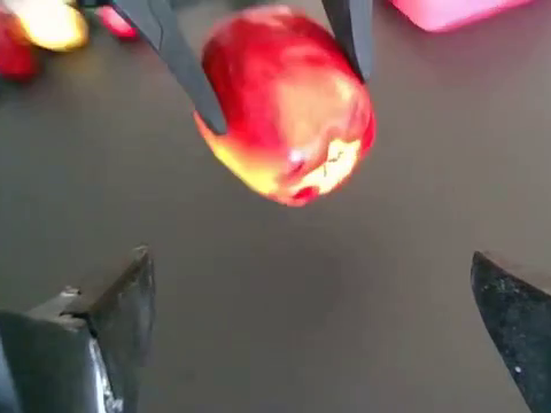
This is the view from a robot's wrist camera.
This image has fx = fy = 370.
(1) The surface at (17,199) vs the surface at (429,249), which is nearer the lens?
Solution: The surface at (429,249)
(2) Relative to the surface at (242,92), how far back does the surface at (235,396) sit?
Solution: 6.9 cm
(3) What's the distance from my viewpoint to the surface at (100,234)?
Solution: 31.8 cm
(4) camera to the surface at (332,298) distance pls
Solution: 23.4 cm
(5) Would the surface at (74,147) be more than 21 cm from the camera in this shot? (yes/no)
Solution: Yes
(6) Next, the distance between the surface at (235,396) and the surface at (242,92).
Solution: 16.8 cm
